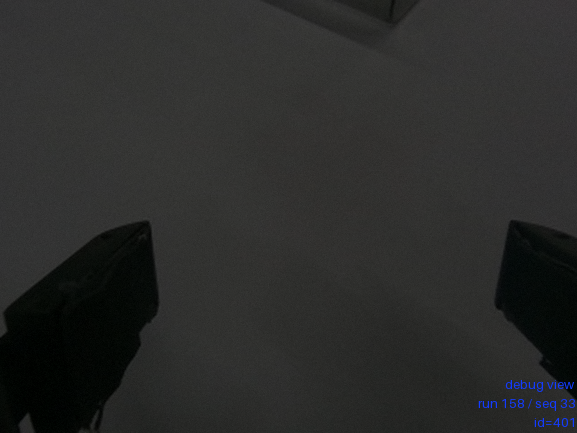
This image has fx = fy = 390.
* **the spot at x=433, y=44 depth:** 189 mm
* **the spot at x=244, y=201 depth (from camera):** 154 mm
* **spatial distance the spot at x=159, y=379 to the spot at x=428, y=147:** 134 mm
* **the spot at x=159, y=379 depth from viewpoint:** 127 mm
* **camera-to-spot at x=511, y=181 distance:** 153 mm
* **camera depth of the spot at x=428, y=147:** 162 mm
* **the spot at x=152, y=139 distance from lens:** 169 mm
